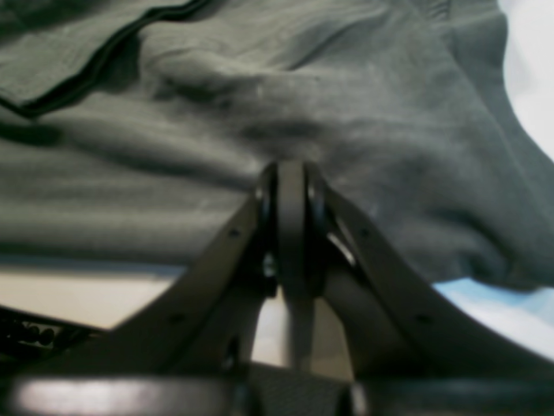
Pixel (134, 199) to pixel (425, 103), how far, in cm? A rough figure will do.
13 cm
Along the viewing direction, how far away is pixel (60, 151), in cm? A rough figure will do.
14 cm
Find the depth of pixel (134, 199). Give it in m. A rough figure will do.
0.13 m
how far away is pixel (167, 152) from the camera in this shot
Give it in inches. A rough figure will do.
5 in
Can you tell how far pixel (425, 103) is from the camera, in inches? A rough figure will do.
5 in
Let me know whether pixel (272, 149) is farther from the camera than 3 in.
yes
